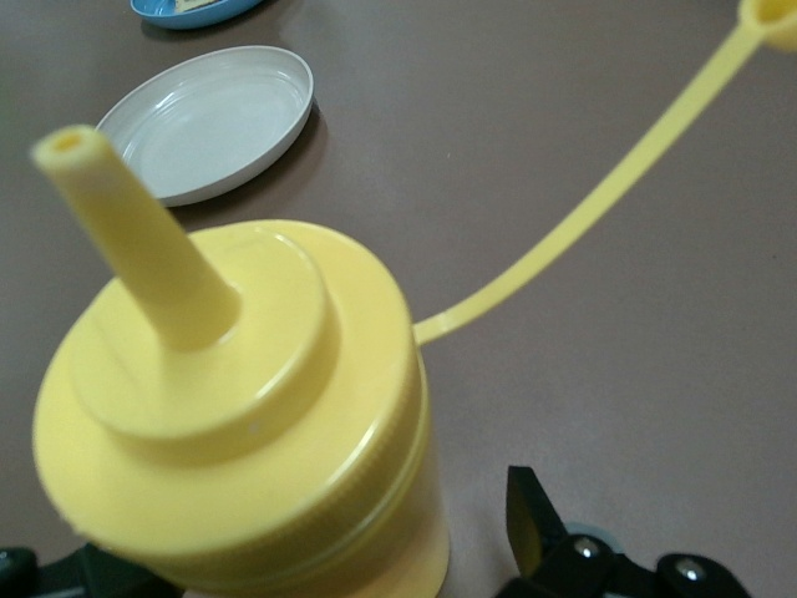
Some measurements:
What's the horizontal offset of the cream-white plate at 212,121 from the tool tip in this view? Give it in meters. Round it. Answer in a sentence. For the fingers to line up with the cream-white plate at 212,121, the hand should shift 0.15 metres left.
Which way in the onboard image, up or down, gets the tool pointing at the cream-white plate at 212,121? Answer in a sentence. To face the cream-white plate at 212,121 head-on, the arm should shift in its camera frame up.
To aim at the yellow squeeze bottle at 233,426, where should the TCP go, across and up or down? Give it in meters. Round it. Answer in a sentence. The sideways and vertical offset from the gripper's axis to the yellow squeeze bottle at 233,426 is 0.02 metres left and 0.05 metres up.
